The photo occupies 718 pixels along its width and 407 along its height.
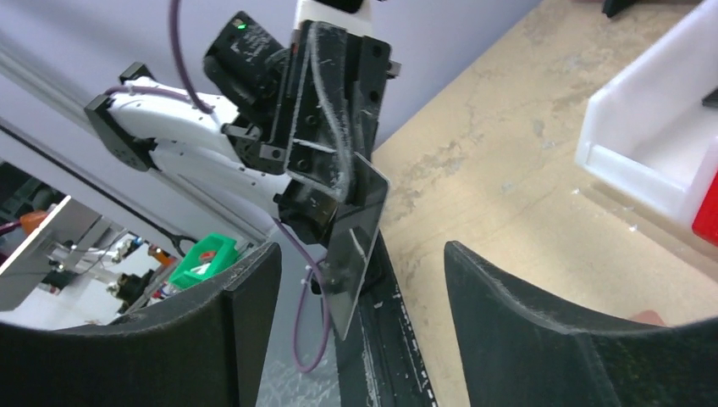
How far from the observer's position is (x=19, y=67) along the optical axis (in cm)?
61.3

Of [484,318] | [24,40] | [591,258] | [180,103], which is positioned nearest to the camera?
[484,318]

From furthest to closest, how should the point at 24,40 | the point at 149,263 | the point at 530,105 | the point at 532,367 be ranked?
the point at 149,263
the point at 24,40
the point at 530,105
the point at 532,367

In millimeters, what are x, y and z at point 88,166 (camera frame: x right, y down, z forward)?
(-679, -105, 890)

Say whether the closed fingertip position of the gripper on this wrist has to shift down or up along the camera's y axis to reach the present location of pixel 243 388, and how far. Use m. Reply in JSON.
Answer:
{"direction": "down", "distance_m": 0.034}

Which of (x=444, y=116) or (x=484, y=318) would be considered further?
(x=444, y=116)

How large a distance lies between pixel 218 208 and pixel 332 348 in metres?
0.50

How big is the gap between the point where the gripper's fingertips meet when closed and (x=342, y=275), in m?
0.05

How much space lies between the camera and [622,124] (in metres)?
0.33

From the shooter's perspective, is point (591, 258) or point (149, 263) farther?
point (149, 263)

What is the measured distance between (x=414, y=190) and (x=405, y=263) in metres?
0.14

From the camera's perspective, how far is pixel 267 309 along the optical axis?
125mm

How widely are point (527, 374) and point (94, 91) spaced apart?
82.9cm

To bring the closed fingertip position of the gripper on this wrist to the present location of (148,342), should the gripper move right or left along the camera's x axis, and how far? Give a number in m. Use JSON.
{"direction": "left", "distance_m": 0.033}

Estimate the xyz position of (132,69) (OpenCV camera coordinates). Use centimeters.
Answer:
(-29.5, -17.6, 45.9)

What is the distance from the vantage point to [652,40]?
419 mm

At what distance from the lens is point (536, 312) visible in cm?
7.6

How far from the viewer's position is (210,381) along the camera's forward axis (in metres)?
0.08

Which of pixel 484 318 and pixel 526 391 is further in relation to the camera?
pixel 484 318

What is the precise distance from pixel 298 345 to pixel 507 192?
0.36 metres

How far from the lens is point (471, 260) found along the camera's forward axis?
0.379ft

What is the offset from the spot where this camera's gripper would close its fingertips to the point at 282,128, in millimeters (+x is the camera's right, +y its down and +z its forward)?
(-57, -72, 106)

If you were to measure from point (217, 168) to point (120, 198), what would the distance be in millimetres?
650

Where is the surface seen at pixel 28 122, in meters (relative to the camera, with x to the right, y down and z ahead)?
(-0.744, -0.192, 0.801)

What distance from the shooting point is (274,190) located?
1.586 ft

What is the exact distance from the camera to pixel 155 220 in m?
1.00

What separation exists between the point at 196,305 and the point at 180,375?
1.7cm
